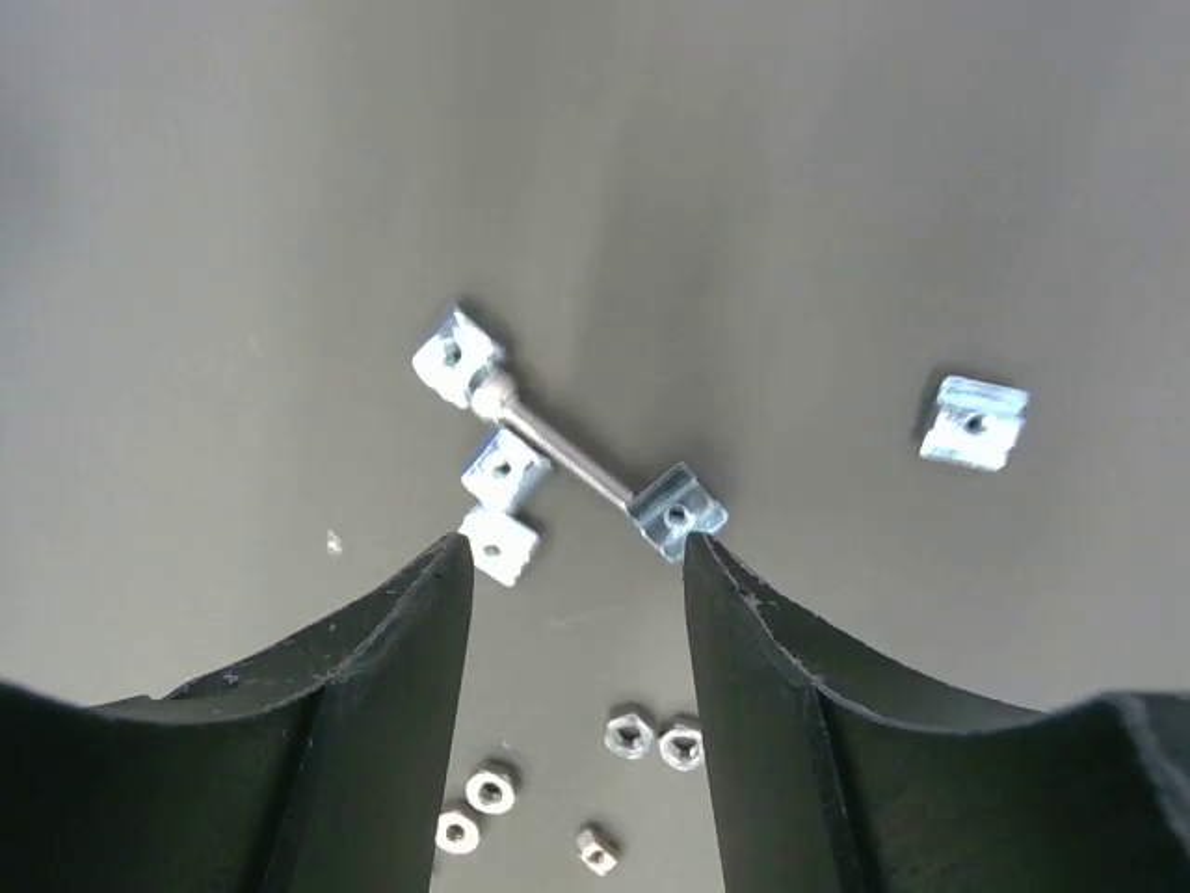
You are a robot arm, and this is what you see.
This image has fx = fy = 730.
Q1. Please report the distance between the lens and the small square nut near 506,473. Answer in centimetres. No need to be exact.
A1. It's about 20 cm away.

